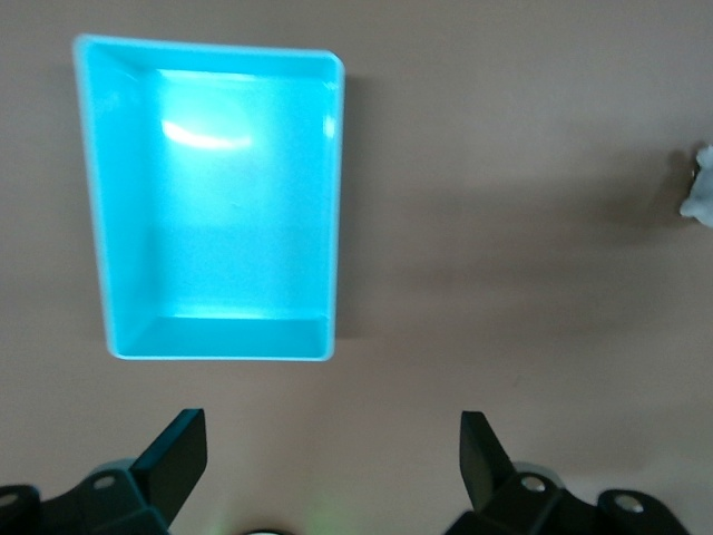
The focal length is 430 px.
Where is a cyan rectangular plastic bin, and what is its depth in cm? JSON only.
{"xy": [214, 142], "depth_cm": 51.4}
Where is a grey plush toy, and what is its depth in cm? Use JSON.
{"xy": [696, 206], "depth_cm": 54.5}
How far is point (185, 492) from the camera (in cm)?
13.3
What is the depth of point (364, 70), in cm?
50.7
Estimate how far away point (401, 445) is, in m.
0.65
